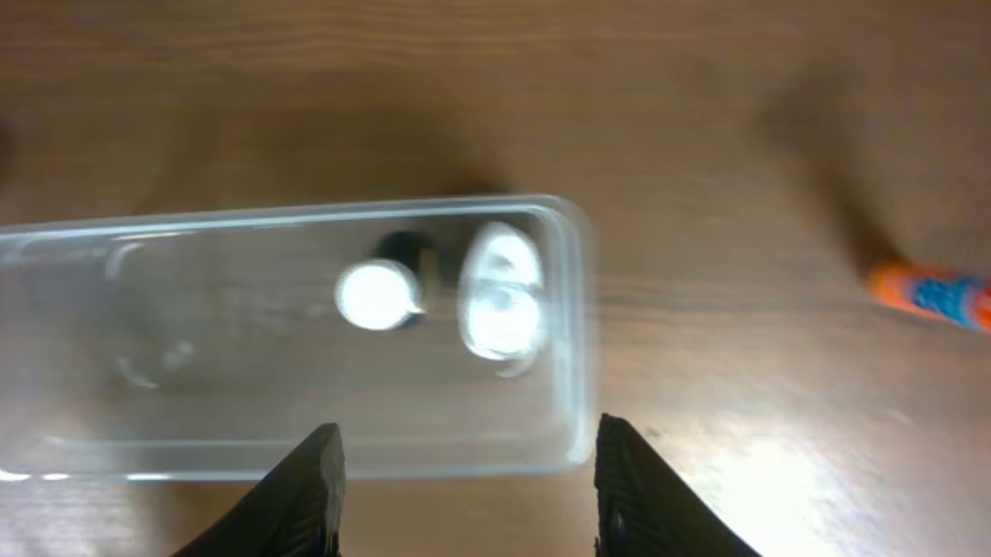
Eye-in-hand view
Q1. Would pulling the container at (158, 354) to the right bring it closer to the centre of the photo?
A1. yes

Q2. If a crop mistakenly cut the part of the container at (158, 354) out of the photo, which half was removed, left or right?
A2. left

